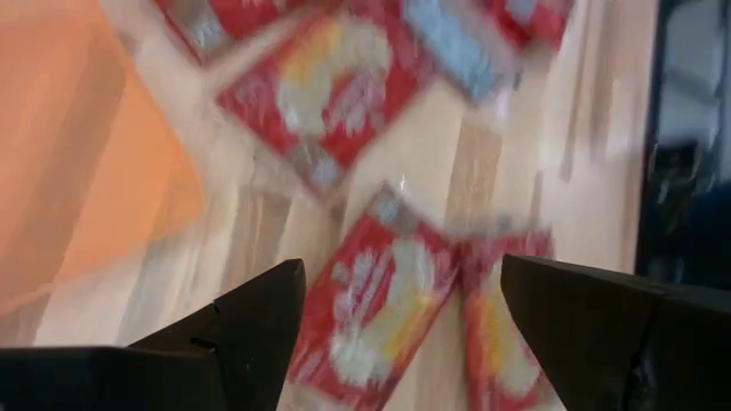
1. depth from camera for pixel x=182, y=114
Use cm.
Around 30 cm
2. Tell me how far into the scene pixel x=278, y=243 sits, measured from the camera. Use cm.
Around 30 cm
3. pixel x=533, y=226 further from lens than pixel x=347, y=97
Yes
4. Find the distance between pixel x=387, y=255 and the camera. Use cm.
Around 32 cm
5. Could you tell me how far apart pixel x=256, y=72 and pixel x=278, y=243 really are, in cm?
Around 14 cm
